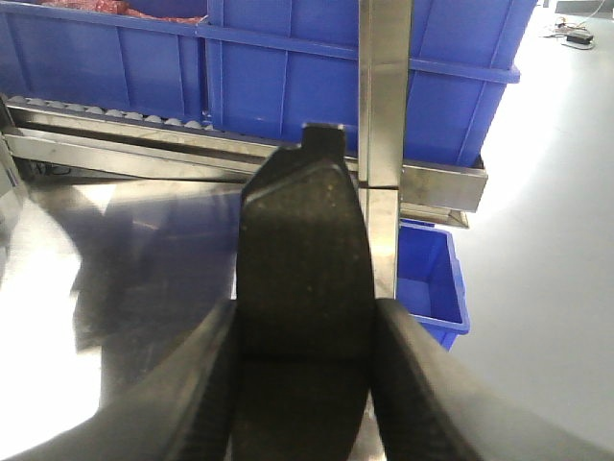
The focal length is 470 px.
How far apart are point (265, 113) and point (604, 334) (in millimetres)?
1379

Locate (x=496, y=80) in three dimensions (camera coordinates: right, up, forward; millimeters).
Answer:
(274, 195, 686)

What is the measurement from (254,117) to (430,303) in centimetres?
62.9

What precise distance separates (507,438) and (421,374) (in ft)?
0.071

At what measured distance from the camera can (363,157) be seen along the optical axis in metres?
0.687

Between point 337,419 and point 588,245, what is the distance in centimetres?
212.4

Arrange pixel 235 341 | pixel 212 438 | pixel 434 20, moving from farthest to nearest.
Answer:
pixel 434 20
pixel 235 341
pixel 212 438

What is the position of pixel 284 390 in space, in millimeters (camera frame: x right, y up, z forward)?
(-5, -42, 114)

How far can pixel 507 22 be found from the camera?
65.1 centimetres

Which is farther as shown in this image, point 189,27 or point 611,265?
point 611,265

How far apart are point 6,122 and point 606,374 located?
163.6 cm

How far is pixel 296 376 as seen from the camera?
11.4 cm

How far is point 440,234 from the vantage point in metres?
1.139

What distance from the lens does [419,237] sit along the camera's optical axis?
114.2 cm

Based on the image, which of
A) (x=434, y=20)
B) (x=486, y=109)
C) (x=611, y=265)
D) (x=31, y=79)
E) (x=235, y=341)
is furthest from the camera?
(x=611, y=265)

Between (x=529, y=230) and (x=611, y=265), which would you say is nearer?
(x=611, y=265)

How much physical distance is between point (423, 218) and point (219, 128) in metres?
0.378

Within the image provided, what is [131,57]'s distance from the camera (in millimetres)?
793

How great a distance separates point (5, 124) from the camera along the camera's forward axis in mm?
765

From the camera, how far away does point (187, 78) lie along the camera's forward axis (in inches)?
31.63

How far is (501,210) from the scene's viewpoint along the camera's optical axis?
207.9 centimetres

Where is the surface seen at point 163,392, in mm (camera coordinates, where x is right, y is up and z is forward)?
(-24, -29, 79)

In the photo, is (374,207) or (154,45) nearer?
(374,207)
